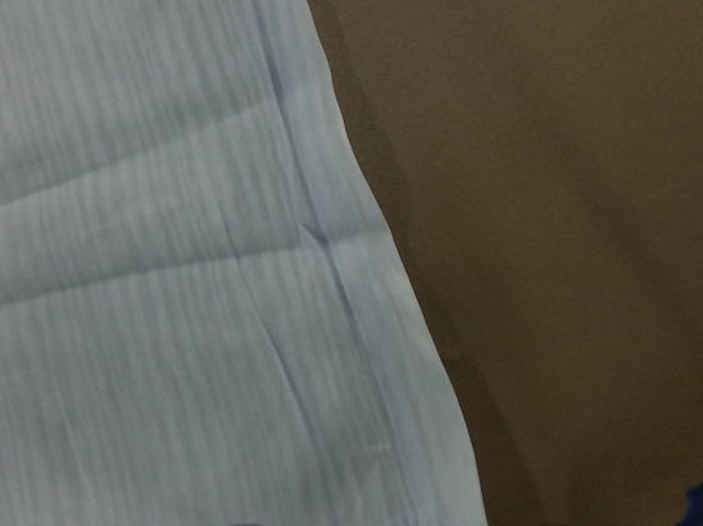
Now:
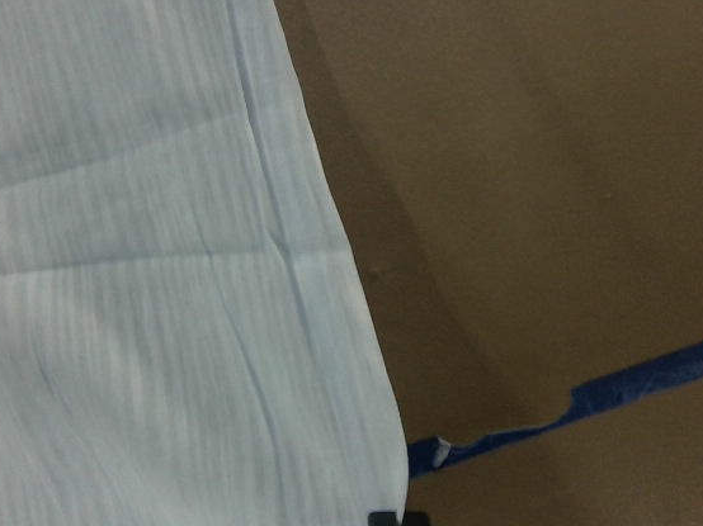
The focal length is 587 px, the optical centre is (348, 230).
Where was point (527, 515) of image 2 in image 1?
out of view
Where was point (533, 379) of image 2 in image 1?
[641, 481]
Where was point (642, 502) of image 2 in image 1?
out of view
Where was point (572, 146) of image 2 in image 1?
[667, 208]
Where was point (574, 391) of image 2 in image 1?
[689, 493]
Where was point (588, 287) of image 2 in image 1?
[697, 369]
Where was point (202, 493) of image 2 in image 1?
out of view
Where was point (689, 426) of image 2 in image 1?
out of view
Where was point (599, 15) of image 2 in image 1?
[686, 63]
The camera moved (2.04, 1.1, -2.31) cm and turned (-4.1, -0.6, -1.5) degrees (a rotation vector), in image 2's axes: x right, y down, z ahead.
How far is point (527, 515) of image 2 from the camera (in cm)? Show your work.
Same point in image 1: out of view, so can't triangulate
Depth by eye ≈ 18.0 cm
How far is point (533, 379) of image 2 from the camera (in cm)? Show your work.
Same point in image 1: (641, 481)
Lens distortion: small
Corrected for the turn = (641, 481) rotated by (4.1, 0.6, 1.5) degrees = (634, 441)
Shift in x = 634 − 533 = 101 px
Pixels from centre = 634 − 348 = 286 px
Depth = (focal length × move right − pixels from centre × move ahead) / shift = (587 × 2.04 − 286 × (-2.31)) / 101 = (1197.48 − (-660.66)) / 101 = 1858.14 / 101 = 18.4 cm
